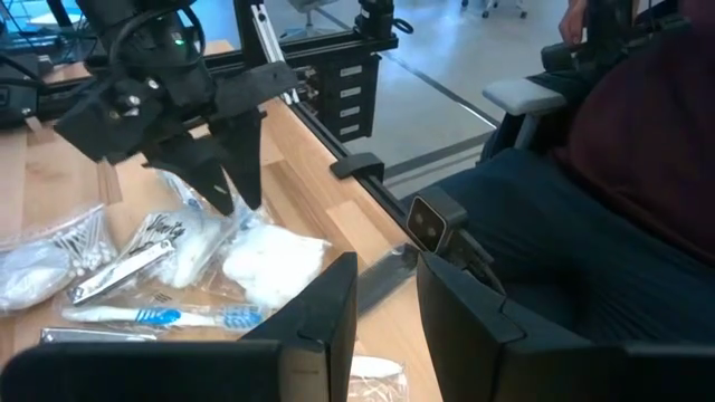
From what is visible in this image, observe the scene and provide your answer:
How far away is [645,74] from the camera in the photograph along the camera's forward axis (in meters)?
0.562

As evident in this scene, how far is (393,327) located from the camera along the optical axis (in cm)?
29.1

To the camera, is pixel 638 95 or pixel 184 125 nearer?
pixel 184 125

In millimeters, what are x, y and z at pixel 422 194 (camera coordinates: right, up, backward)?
(57, 9, -326)

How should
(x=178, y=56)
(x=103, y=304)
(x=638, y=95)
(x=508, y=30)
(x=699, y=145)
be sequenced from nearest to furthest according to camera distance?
1. (x=178, y=56)
2. (x=103, y=304)
3. (x=699, y=145)
4. (x=638, y=95)
5. (x=508, y=30)

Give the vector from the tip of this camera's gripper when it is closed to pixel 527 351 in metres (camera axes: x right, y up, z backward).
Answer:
(0.015, -0.003, 0.057)

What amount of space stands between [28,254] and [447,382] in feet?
1.203

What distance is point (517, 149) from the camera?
0.755m

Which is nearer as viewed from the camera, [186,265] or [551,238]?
[186,265]

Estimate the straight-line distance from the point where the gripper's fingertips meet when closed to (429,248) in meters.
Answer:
0.233

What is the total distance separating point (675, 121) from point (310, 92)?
0.579 metres

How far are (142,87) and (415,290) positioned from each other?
25.7cm

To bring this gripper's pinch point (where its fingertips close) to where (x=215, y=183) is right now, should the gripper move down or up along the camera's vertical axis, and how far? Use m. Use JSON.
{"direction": "up", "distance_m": 0.037}

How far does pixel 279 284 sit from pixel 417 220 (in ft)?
0.444

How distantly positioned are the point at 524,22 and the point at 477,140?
237.6 centimetres

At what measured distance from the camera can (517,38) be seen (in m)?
3.280

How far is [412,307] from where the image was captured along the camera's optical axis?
30.4 centimetres

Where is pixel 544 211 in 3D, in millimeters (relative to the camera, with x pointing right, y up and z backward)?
(323, -12, -629)

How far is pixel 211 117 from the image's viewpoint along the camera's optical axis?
26.3cm

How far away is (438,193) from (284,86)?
161 millimetres

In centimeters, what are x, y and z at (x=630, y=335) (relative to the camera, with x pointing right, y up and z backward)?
(37.8, -18.3, -49.9)

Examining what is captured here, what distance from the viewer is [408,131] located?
209.9 centimetres

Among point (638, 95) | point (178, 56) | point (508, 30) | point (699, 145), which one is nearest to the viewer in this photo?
point (178, 56)

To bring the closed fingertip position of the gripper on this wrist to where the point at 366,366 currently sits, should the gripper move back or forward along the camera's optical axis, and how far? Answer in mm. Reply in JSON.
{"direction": "forward", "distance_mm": 154}

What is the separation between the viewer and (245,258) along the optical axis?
0.986ft

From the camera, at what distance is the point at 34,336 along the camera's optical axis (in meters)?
0.271
